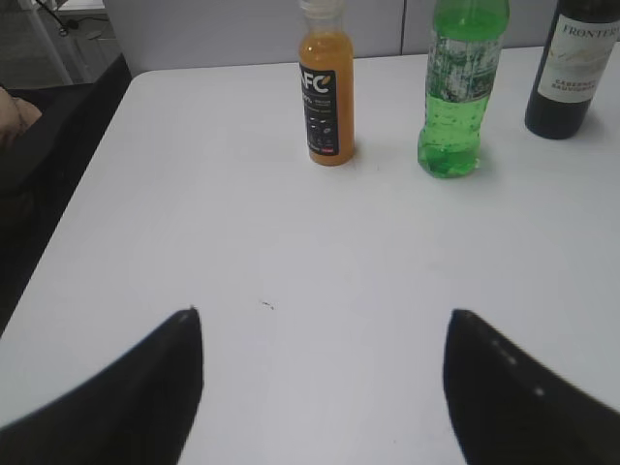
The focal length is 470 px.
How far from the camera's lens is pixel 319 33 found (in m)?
0.42

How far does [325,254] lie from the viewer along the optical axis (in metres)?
0.44

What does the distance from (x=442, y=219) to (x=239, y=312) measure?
0.686 feet

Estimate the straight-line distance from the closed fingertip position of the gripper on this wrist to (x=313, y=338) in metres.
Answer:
0.26

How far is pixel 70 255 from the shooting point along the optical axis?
1.488 ft

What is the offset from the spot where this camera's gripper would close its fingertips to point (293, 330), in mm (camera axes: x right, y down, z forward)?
(-18, 57, 262)

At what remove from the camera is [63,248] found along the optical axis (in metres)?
0.46

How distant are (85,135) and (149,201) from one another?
18.2 centimetres

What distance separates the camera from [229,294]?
412 millimetres

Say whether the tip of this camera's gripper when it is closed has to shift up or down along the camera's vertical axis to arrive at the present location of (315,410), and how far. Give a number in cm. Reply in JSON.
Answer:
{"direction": "down", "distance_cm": 10.2}

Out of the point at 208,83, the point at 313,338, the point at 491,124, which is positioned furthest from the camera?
the point at 208,83

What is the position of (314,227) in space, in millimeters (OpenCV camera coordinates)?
(1, 8, 461)

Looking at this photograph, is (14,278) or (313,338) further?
(14,278)

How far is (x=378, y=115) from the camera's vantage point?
0.58 meters

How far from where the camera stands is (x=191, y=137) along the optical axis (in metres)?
0.58

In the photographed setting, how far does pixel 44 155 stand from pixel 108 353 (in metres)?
0.28

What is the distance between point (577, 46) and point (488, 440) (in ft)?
1.48

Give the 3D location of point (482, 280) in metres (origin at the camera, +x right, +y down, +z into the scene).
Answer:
(0.143, 0.052, 0.403)

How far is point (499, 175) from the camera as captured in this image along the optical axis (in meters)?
0.49

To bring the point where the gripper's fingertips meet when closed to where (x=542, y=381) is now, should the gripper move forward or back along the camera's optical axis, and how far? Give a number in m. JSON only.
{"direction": "back", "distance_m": 0.036}

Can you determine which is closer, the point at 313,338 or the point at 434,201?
the point at 313,338

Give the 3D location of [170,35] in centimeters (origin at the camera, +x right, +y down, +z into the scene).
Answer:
(-19.8, -25.4, 66.1)

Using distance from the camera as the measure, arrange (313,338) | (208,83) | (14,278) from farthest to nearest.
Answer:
(208,83) > (14,278) > (313,338)

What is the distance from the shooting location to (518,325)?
0.37 metres

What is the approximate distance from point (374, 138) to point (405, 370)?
0.29 m

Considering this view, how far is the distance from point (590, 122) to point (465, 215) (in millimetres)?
221

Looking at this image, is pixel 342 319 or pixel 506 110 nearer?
pixel 342 319
